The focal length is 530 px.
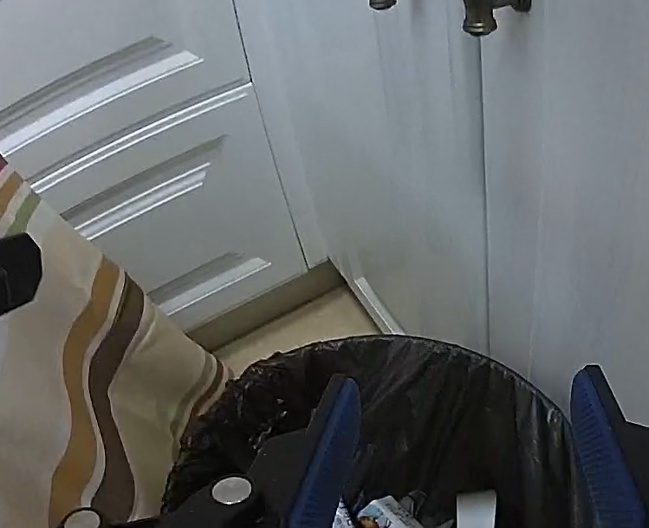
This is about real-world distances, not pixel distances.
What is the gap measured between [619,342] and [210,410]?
0.269 meters

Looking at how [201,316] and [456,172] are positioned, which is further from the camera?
[201,316]

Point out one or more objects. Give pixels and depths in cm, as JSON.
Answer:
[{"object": "black plastic bag", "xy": [491, 382], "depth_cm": 33.2}]

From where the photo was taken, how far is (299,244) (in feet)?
2.612

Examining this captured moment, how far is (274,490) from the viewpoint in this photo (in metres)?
0.084

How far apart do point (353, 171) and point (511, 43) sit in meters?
0.304

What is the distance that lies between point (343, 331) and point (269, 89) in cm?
40.7

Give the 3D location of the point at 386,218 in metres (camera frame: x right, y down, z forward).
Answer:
(0.056, -0.041, 0.479)

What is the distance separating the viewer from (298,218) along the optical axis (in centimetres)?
76.7

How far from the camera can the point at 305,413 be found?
1.280 feet

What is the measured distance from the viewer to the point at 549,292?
0.272 metres

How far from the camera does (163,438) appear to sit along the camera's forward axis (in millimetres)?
444

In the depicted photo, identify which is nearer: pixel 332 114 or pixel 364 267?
pixel 332 114

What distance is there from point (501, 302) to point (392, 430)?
0.123 metres

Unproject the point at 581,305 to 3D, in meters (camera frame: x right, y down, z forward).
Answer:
(0.130, 0.022, 0.249)

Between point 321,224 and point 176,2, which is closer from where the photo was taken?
point 176,2

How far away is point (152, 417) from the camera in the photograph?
0.449 metres

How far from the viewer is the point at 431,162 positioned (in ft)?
1.111
